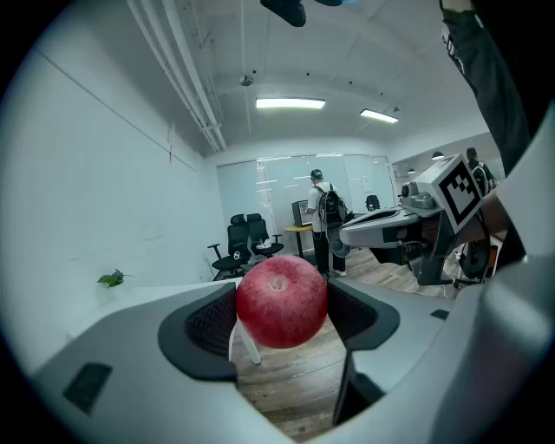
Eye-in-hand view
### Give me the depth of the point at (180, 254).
That's 1.4 m.

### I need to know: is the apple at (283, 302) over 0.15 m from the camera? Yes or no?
no

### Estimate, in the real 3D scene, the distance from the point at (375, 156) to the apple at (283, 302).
Approximately 5.0 m.

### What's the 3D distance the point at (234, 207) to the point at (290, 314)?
2.9 m or so.

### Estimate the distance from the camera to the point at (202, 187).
Looks like 2.6 m.

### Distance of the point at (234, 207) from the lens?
Roughly 2.8 m.

